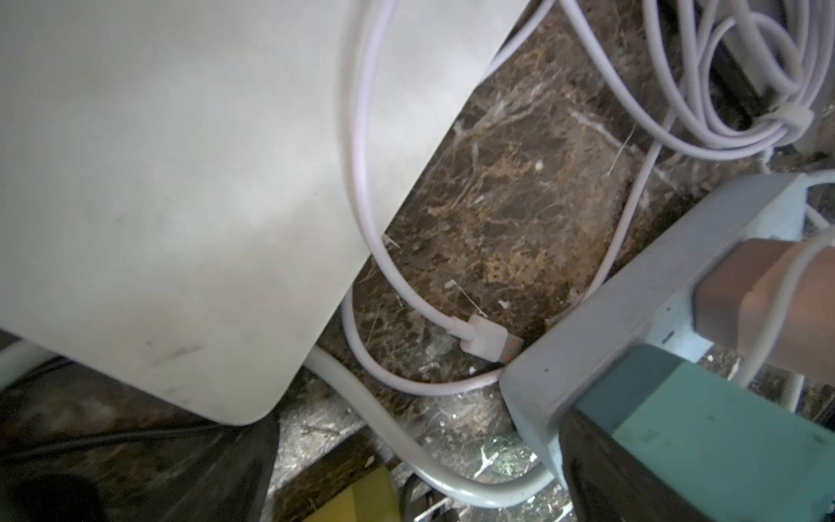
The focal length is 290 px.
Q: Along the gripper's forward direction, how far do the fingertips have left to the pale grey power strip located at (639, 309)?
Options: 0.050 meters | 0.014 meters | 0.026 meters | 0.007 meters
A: 0.026 meters
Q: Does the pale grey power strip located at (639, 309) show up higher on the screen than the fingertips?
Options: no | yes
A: yes
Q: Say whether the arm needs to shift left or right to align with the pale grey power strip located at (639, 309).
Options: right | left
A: right
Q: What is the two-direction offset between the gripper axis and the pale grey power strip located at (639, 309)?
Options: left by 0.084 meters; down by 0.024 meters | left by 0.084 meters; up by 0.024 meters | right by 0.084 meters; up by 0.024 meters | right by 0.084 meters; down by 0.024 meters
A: right by 0.084 meters; up by 0.024 meters
